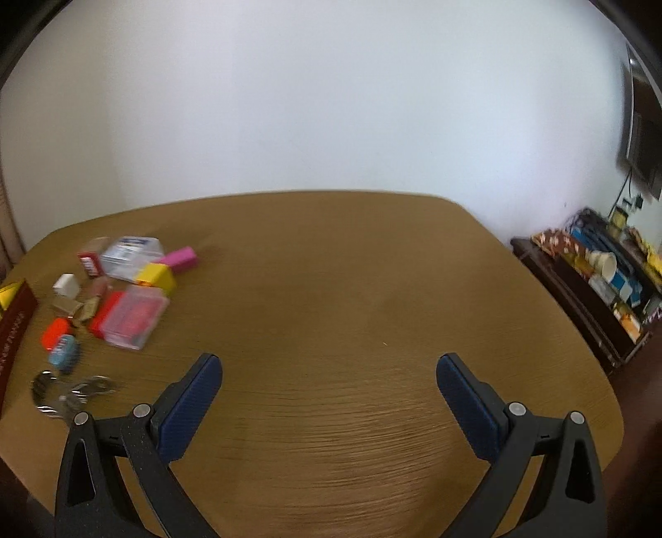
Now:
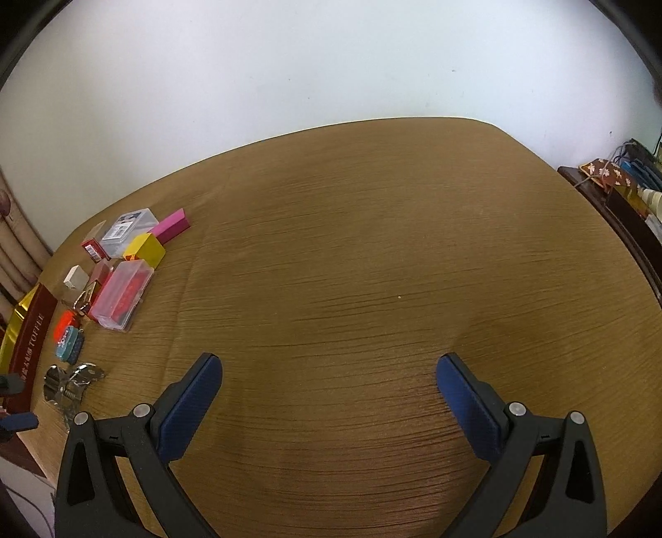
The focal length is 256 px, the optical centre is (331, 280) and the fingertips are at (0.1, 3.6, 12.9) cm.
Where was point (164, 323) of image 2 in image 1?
[182, 350]
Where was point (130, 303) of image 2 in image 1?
[145, 326]
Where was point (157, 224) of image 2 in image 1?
[164, 256]
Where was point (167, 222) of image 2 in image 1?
[176, 256]
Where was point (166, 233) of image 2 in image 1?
[177, 266]
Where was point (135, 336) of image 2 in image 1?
[150, 357]
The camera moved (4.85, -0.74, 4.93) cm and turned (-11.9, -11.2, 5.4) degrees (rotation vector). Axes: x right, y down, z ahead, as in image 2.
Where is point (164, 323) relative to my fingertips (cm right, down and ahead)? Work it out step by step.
Match in image 1: (182, 350)
Lens distortion: too large to triangulate
Depth by eye ~ 17.0 cm
Right of the camera ~ -13.2 cm
Down from the camera ~ 3.4 cm
From the fingertips = (right, down, depth) - fingertips = (-13.2, 3.4, 17.0) - (0.1, 3.6, 12.9) = (-13.3, -0.2, 4.1) cm
Is that point where the fingertips would close? no
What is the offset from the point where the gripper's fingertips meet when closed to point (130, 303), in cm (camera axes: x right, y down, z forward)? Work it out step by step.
Match in image 1: (145, 326)
Lens distortion: too large to triangulate
Depth by eye ~ 17.7 cm
Right of the camera ~ -18.0 cm
Down from the camera ~ 2.1 cm
From the fingertips = (right, down, depth) - fingertips = (-18.0, 2.1, 17.7) - (0.1, 3.6, 12.9) = (-18.1, -1.5, 4.8) cm
Is that point where the fingertips would close? no
